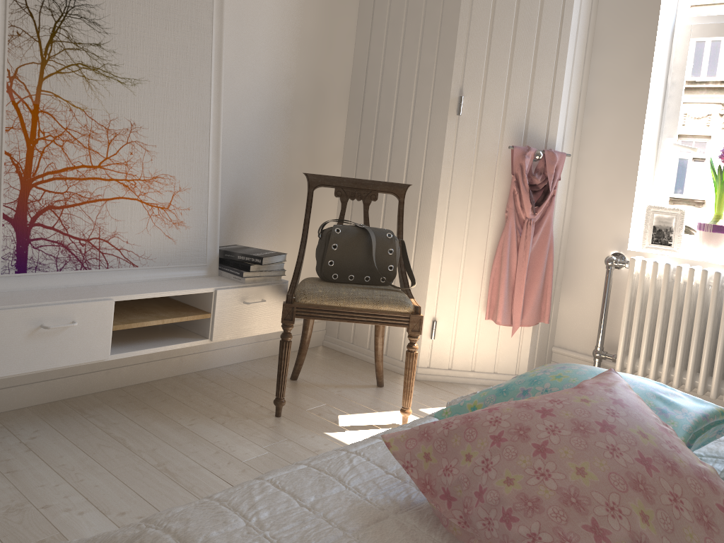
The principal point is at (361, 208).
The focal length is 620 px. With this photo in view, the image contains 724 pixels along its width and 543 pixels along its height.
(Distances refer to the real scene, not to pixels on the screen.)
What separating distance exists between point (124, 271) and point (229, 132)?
29.9 inches

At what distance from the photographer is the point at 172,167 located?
2343 millimetres

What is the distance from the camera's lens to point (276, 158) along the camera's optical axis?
287cm

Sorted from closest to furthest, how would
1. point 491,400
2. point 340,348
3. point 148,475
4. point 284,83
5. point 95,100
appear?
point 491,400
point 148,475
point 95,100
point 284,83
point 340,348

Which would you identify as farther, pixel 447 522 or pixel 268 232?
pixel 268 232

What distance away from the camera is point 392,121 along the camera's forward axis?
3016 millimetres

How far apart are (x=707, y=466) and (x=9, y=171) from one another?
1.94 m

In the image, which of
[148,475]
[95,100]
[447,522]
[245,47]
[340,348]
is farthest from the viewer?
[340,348]

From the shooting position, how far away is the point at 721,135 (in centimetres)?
291

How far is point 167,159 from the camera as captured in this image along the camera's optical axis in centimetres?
232

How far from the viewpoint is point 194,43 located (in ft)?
7.91

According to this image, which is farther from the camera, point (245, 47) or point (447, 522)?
point (245, 47)

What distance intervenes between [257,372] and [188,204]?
0.83m

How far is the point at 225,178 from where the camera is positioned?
2666 mm

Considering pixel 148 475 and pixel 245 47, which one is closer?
pixel 148 475

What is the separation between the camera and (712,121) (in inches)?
115

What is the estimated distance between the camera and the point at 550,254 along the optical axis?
2.88 m

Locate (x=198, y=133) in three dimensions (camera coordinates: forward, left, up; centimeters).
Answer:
(243, 64, 29)

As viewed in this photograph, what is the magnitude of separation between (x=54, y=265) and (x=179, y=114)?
71cm

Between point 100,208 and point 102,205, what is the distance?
1 centimetres

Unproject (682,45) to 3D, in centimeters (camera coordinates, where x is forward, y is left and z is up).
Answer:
(301, -155, 79)

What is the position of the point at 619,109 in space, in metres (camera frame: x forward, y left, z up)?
(2.96, -1.22, 0.47)

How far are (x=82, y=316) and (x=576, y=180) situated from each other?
90.5 inches
